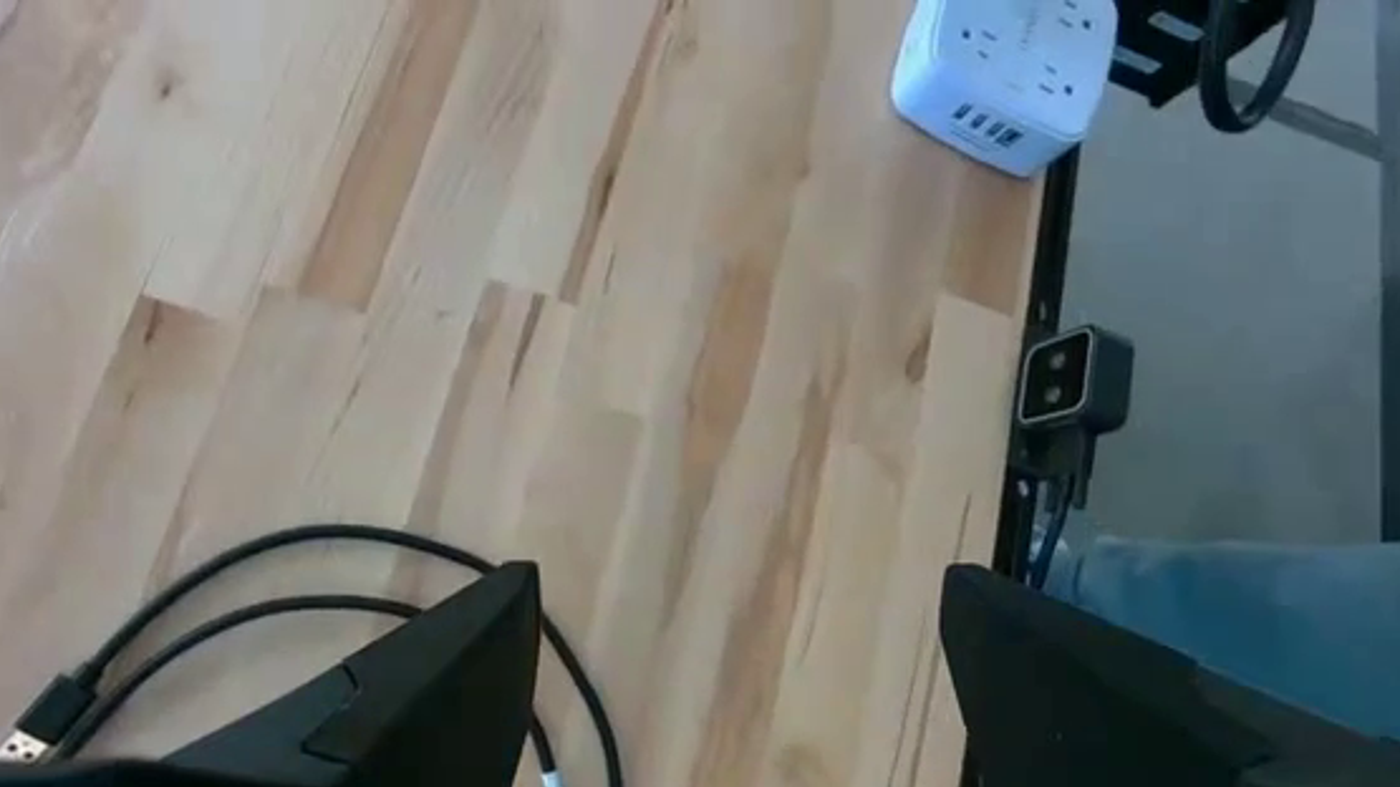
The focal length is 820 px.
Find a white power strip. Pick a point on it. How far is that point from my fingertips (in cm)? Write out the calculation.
Where the fingertips would meet: at (744, 603), depth ≈ 11.0 cm
White power strip: at (1002, 66), depth ≈ 41.6 cm
Forward = object depth − fingertip depth = 41.6 − 11.0 = 30.6 cm
Right of the fingertips ≈ 16.1 cm
Down from the fingertips ≈ -22.1 cm
Straight-line distance = √(forward² + right² + down²) = √(30.6² + 16.1² + (-22.1)²) = 41.0 cm
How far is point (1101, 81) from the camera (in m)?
0.43
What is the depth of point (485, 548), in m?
0.35
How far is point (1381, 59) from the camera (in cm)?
175.3
